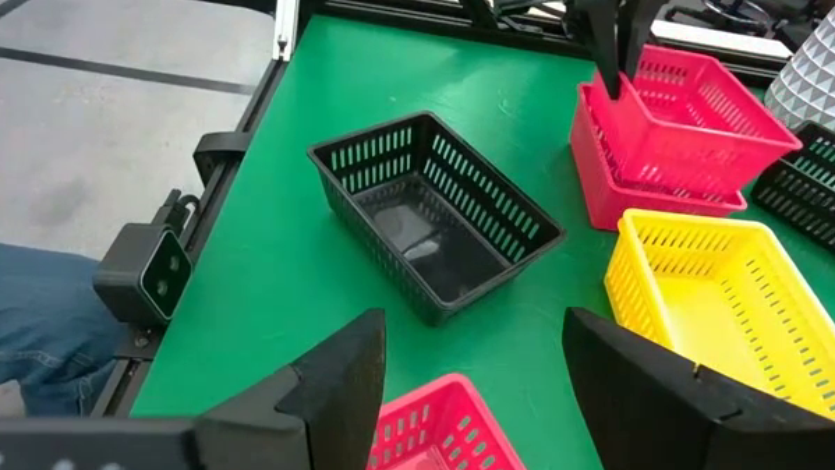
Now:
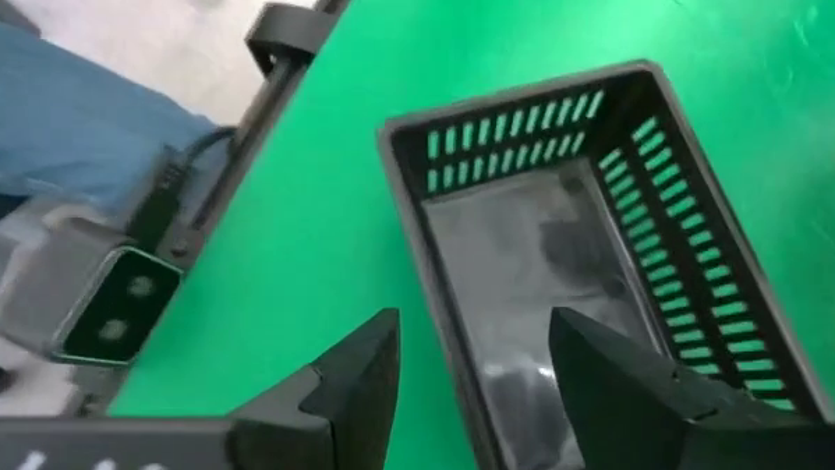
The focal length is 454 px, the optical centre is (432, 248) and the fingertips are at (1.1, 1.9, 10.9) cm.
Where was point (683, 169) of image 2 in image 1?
[466, 157]
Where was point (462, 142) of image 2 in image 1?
[348, 160]
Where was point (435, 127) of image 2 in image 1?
[333, 149]
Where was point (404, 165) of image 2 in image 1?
[323, 168]
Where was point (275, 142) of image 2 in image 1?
[231, 195]
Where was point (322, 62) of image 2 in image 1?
[251, 153]
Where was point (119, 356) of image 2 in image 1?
[165, 309]
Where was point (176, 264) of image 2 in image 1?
[189, 256]
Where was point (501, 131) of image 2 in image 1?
[367, 152]
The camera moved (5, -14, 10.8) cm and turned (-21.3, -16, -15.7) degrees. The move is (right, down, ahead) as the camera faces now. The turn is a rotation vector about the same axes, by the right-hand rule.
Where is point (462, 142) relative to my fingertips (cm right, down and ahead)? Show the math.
Same point in image 1: (348, 160)
Lens distortion: small
With the camera's turn undone = (348, 160) rotated by (21.3, 16, 15.7) degrees = (530, -42)
Parallax in y = -42 - 142 = -184 px
Pixels from centre = -42 - 248 = -290 px
Depth = (focal length * move down - pixels from centre * move ahead) / parallax = (454 * (-14) - (-290) * 10.8) / (-184) = (-6356 - (-3132)) / (-184) = -3224 / (-184) = 17.5 cm
Right of the camera = (x - centre x) * depth / focal length = (462 - 432) * 17.5 / 454 = 1.2 cm
Down from the camera = (y - centre y) * depth / focal length = (142 - 248) * 17.5 / 454 = -4.1 cm
Offset = (right, down, depth) - fingertips = (1.2, -4.1, 17.5) - (1.1, 1.9, 10.9) = (0.1, -6.0, 6.6) cm
Is that point where the fingertips would close? no
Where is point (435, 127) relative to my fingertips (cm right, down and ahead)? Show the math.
Same point in image 1: (333, 149)
Lens distortion: small
With the camera's turn undone = (333, 149) rotated by (21.3, 16, 15.7) degrees = (517, -59)
Parallax in y = -59 - 127 = -186 px
Pixels from centre = -59 - 248 = -307 px
Depth = (focal length * move down - pixels from centre * move ahead) / parallax = (454 * (-14) - (-307) * 10.8) / (-186) = (-6356 - (-3315.6)) / (-186) = -3040.4 / (-186) = 16.3 cm
Right of the camera = (x - centre x) * depth / focal length = (435 - 432) * 16.3 / 454 = 0.1 cm
Down from the camera = (y - centre y) * depth / focal length = (127 - 248) * 16.3 / 454 = -4.3 cm
Offset = (right, down, depth) - fingertips = (0.1, -4.3, 16.3) - (1.1, 1.9, 10.9) = (-1.0, -6.2, 5.4) cm
Is that point where the fingertips would close? no
